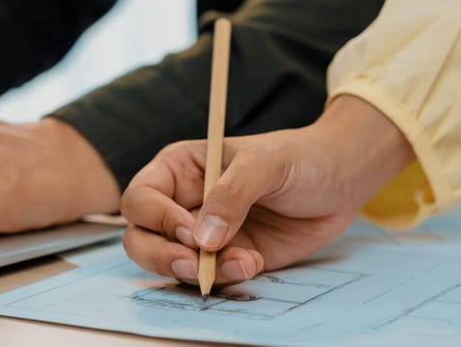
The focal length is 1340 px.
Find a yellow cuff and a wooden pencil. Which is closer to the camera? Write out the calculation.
Yellow cuff: pixel (411, 181), depth ≈ 80.2 cm
Wooden pencil: pixel (215, 137), depth ≈ 66.9 cm
Compare the depths: 66.9 < 80.2
Closer: wooden pencil
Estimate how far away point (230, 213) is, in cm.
62.9
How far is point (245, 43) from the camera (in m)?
0.86
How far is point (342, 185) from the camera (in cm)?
71.9
